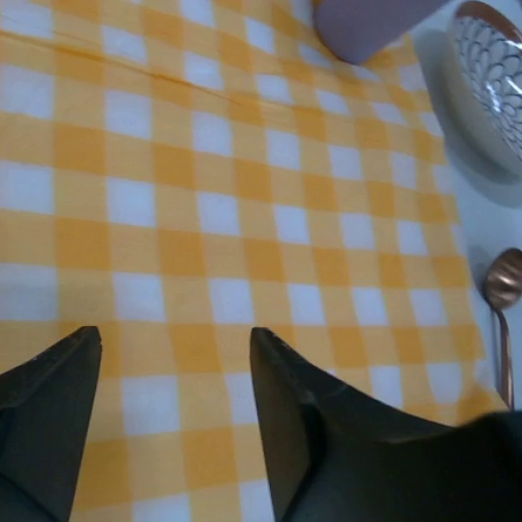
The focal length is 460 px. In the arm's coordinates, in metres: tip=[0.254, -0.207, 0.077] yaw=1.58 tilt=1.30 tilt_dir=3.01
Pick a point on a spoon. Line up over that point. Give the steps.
Spoon: at (507, 276)
Going straight down, the gripper lands at: (118, 372)
Offset right in the picture ≈ 0.321 m
Offset up in the picture ≈ 0.104 m
Picture right, in the arm's axes = (cos(yaw), sin(yaw)) = (cos(1.58), sin(1.58)) = (-0.009, 1.000)
Picture up, in the arm's axes = (-sin(yaw), cos(yaw)) = (-1.000, -0.009)
Move = offset right × picture right + offset up × picture up = 0.321 × (-0.009, 1.000) + 0.104 × (-1.000, -0.009) = (-0.107, 0.320) m
Goal = tip + move = (0.254, -0.207) + (-0.107, 0.320) = (0.147, 0.113) m
Distance to move = √((-0.107)² + 0.320²) = 0.337 m
Lined up before moving (within 0.02 m)? 0.337 ≥ 0.02, so no
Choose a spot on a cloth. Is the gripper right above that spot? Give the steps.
Cloth: at (161, 173)
Going straight down, the gripper lands at: (118, 372)
Offset right in the picture ≈ 0.016 m
Offset up in the picture ≈ 0.108 m
Picture right, in the arm's axes = (cos(yaw), sin(yaw)) = (cos(1.58), sin(1.58)) = (-0.009, 1.000)
Picture up, in the arm's axes = (-sin(yaw), cos(yaw)) = (-1.000, -0.009)
Move = offset right × picture right + offset up × picture up = 0.016 × (-0.009, 1.000) + 0.108 × (-1.000, -0.009) = (-0.108, 0.015) m
Goal = tip + move = (0.254, -0.207) + (-0.108, 0.015) = (0.146, -0.192) m
Distance to move = √((-0.108)² + 0.015²) = 0.109 m
Lined up (within 0.02 m)? 0.109 ≥ 0.02, so no
